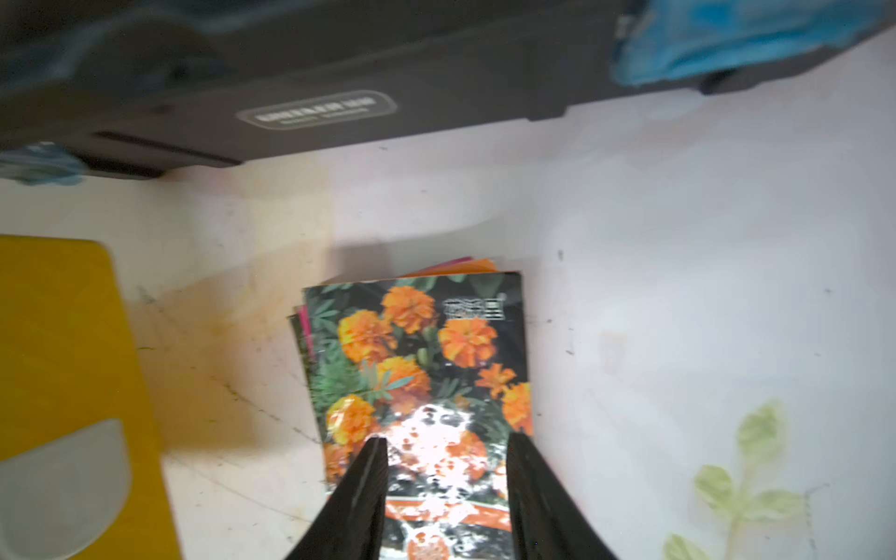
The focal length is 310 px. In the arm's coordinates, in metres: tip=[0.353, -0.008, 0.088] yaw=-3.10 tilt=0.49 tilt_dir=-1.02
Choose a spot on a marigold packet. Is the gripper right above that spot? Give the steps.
Marigold packet: pixel (415, 368)
Going straight down, the gripper lands at: (471, 393)
Error right in the image: about -0.027 m
Error up in the image: about 0.008 m
Image right, in the arm's axes = (cos(yaw), sin(yaw)) = (cos(-3.10), sin(-3.10)) = (-0.999, -0.042)
Image up, in the arm's axes = (-sin(yaw), cos(yaw)) = (0.042, -0.999)
Move = error right * image right + error up * image up = -0.027 * (-0.999, -0.042) + 0.008 * (0.042, -0.999) = (0.027, -0.007) m
Target = tip + move = (0.353, -0.008) + (0.027, -0.007) = (0.380, -0.015) m
Length of the move = sqrt(0.027^2 + (-0.007)^2) = 0.028 m
Lined up (within 0.02 m)? 0.028 >= 0.02, so no
